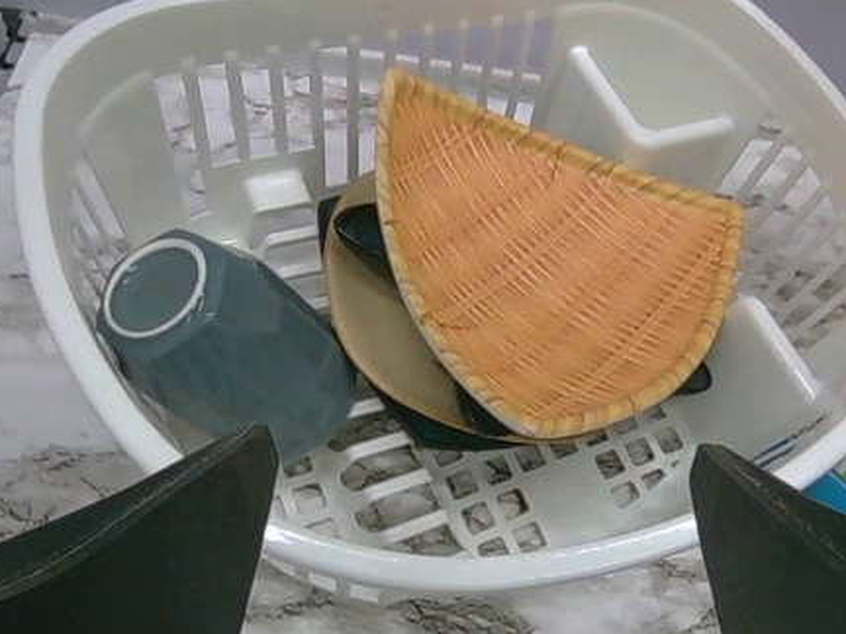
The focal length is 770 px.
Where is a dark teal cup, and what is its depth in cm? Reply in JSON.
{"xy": [204, 329], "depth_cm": 30.4}
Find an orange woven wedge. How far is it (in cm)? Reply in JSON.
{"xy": [566, 278], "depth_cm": 44.3}
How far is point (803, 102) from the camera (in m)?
0.439
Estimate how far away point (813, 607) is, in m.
0.091
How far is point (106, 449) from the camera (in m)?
0.412
